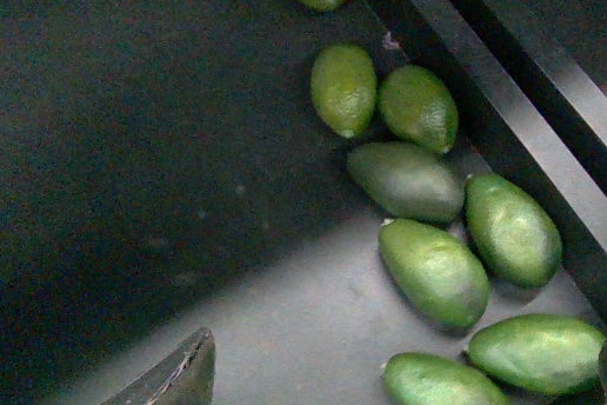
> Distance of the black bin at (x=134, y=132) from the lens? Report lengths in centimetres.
approximately 41.6 centimetres
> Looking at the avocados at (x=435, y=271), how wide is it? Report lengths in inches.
approximately 2.2 inches
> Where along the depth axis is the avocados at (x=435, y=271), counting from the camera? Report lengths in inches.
approximately 12.8 inches
